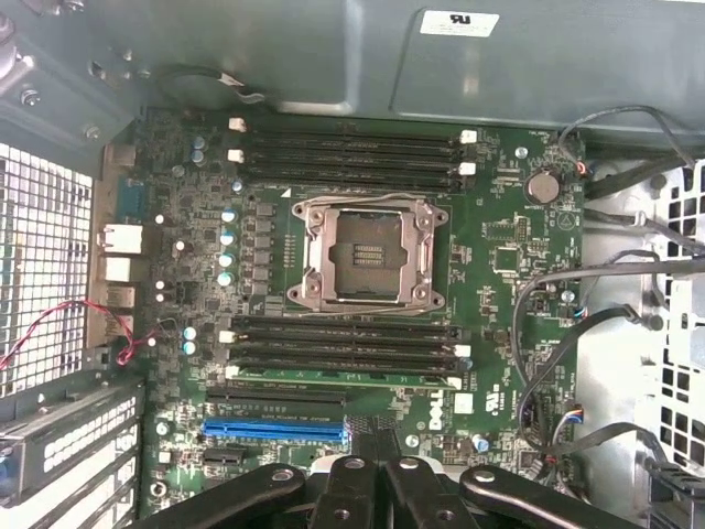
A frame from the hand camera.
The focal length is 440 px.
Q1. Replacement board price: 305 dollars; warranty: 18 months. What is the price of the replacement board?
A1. The replacement board costs 305 dollars.

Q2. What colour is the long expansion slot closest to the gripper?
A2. The slot is bright blue.

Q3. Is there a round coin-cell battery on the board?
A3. Yes, there is a round battery near the board's upper right corner.

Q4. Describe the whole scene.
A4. The camera looks down into an open computer case with a large circuit board fitted inside. An empty processor socket sits between two groups of memory slots, and cables run along the right side. Dark gripper fingers reach in from the bottom edge.

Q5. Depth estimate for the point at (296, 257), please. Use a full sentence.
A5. From the viewpoint of this photo, the point at (296, 257) is 28.9 cm away.

